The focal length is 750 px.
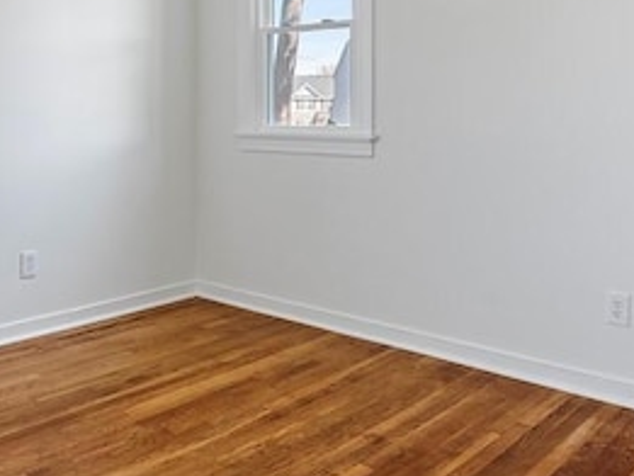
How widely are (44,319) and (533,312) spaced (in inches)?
90.7

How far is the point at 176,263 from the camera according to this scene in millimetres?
4477

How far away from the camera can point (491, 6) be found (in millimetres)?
3304

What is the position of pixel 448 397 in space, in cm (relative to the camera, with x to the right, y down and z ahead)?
(50, 61, 319)

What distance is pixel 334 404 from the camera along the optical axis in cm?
306

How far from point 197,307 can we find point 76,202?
96 centimetres

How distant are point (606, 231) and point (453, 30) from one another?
107 cm

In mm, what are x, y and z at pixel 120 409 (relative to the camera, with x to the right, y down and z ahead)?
(-761, 644, 2900)

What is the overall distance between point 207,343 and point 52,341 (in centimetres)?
76

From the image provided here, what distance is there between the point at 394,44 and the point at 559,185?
39.3 inches

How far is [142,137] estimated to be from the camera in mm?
4151

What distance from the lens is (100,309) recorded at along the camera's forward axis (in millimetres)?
4031

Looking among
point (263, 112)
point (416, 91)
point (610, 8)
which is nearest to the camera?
point (610, 8)

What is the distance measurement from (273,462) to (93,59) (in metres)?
2.33

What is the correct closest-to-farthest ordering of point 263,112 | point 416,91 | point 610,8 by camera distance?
point 610,8 < point 416,91 < point 263,112

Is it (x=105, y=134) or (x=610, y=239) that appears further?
(x=105, y=134)

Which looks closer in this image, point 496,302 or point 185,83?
point 496,302

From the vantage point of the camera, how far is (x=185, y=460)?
2531 mm

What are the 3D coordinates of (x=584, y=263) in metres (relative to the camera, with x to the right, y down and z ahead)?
(1.05, 0.08, 3.25)

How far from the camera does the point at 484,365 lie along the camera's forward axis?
3.55 m

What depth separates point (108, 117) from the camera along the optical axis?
3935 millimetres

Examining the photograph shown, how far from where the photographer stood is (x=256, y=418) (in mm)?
2879

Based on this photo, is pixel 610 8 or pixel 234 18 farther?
pixel 234 18
